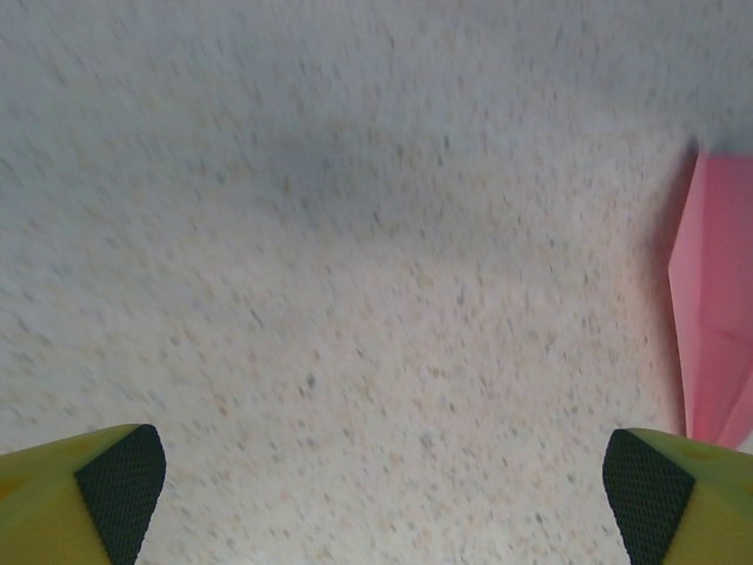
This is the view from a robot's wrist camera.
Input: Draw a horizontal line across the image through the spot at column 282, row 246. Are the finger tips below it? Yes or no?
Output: Yes.
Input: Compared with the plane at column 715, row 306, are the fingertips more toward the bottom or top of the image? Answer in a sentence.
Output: The fingertips are closer to the bottom edge than the plane at column 715, row 306.
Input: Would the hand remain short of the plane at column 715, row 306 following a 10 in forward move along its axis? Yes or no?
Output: no
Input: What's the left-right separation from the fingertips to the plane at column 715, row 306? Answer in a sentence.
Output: I'd say 7 in right.
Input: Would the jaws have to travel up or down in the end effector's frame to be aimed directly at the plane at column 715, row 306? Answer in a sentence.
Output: Shift down.
